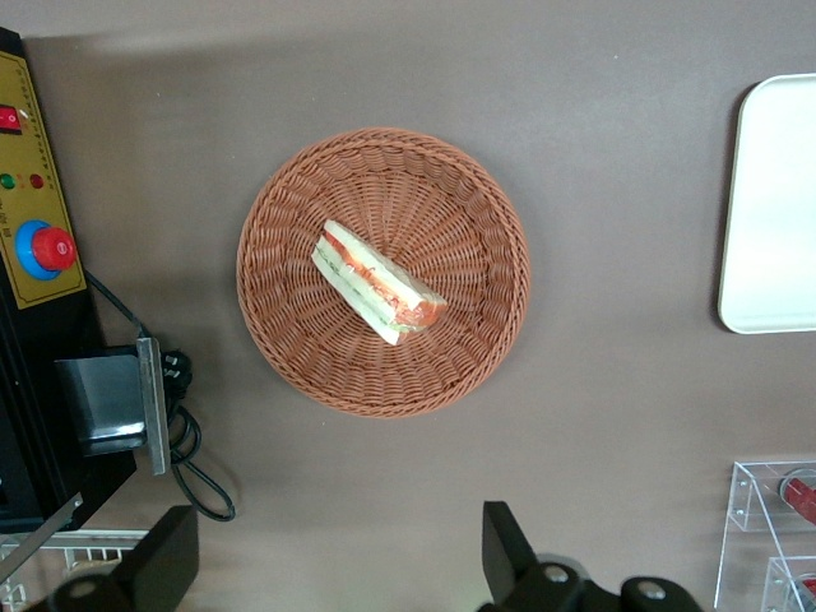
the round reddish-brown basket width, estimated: 11.5 in
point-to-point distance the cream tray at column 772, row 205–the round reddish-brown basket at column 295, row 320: 20.6 in
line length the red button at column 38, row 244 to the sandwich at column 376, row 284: 12.8 in
